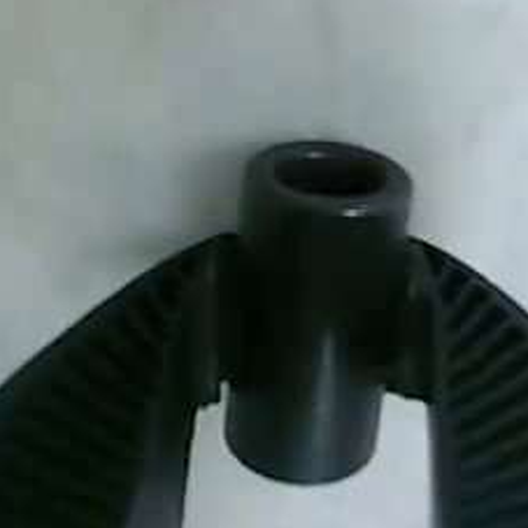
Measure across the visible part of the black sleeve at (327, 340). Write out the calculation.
Actual size: about 4.1 cm
Edges: (318, 483), (340, 142)
Size in the image = sqrt((340 - 318)^2 + (483 - 142)^2) = 342 px
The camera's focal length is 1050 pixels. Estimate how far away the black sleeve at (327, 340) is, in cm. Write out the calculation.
Distance from the camera = focal length * actual size / size in the image = 1050 * 4.1 / 342 = 12.6 cm
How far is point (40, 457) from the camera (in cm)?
9.1
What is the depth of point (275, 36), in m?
0.120
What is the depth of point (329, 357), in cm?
11.9
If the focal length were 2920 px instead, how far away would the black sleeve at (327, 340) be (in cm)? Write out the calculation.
Distance from the camera = focal length * actual size / size in the image = 2920 * 4.1 / 342 = 35.0 cm
